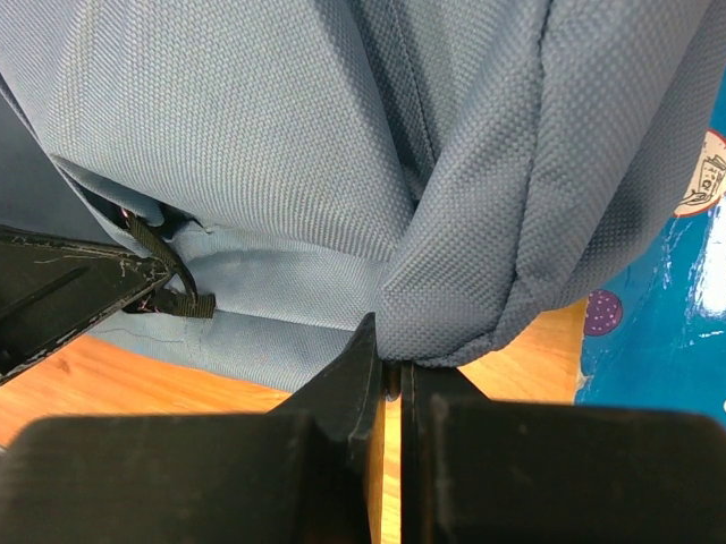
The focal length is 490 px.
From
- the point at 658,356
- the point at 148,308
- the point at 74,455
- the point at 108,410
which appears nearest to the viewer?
the point at 74,455

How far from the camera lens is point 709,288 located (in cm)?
12.3

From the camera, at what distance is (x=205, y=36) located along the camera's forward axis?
105 mm

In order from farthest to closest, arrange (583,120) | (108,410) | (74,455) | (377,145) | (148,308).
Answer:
1. (108,410)
2. (148,308)
3. (377,145)
4. (583,120)
5. (74,455)

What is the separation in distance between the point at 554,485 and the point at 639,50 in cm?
6.3

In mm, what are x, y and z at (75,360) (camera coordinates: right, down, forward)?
(-207, 64, 363)

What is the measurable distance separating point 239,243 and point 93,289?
0.251 feet

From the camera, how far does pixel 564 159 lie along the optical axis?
0.235ft

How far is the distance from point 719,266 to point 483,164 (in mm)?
88

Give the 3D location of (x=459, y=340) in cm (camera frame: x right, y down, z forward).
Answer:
(1.9, 1.4, 9.6)

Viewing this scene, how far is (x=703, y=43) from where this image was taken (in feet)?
0.272

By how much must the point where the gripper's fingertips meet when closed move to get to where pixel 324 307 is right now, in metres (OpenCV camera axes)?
(-0.017, -0.004, 0.030)

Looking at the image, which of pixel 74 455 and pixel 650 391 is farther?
pixel 650 391

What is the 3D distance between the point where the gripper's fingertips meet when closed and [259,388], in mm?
135

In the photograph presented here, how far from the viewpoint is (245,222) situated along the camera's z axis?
132 mm

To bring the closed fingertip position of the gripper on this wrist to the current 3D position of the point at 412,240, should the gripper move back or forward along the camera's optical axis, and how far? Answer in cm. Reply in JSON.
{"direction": "back", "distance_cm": 6.0}

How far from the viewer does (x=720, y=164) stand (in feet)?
0.378

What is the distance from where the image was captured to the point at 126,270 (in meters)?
0.236

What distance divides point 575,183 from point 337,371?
5.6 centimetres

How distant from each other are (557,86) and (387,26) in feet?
0.156

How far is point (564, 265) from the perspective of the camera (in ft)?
0.277

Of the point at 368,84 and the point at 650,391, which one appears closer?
the point at 368,84

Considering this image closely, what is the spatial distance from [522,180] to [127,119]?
103 mm

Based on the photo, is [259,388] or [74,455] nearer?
[74,455]

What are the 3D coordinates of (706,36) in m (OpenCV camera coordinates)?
(0.062, -0.042, 0.083)

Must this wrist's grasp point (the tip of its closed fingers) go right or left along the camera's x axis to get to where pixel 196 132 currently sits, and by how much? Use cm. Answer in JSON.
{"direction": "left", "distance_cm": 4.2}

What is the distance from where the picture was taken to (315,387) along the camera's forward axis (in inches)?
3.53
